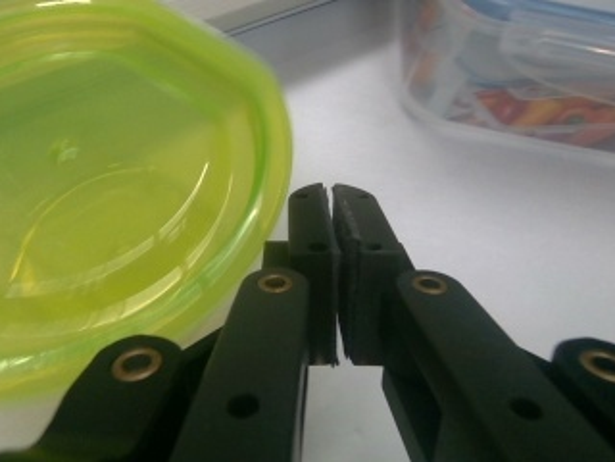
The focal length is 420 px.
Tell me the distance from the viewpoint to the spot at (354, 27).
0.223 metres

Work out whether the spot at (393, 276) or the spot at (412, 253) is the more distant one.
the spot at (412, 253)

depth of the spot at (433, 241)
0.173 metres

